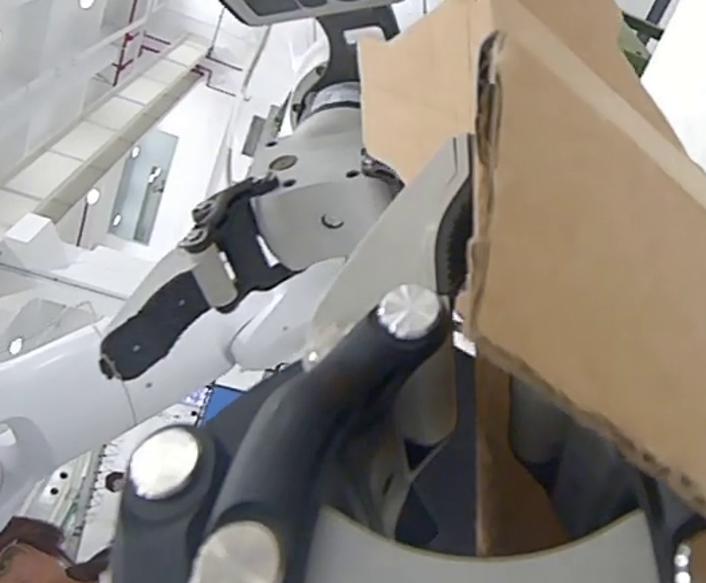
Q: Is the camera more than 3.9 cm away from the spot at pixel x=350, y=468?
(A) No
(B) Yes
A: B
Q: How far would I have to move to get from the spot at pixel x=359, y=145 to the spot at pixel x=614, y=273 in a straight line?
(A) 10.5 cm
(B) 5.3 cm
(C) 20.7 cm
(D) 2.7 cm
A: C
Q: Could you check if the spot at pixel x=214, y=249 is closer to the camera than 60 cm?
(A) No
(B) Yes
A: B
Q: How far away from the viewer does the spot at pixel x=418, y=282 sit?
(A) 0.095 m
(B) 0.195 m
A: A
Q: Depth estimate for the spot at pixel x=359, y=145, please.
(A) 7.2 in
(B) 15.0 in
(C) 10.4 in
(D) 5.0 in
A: C
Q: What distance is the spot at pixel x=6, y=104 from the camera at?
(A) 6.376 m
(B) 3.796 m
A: A
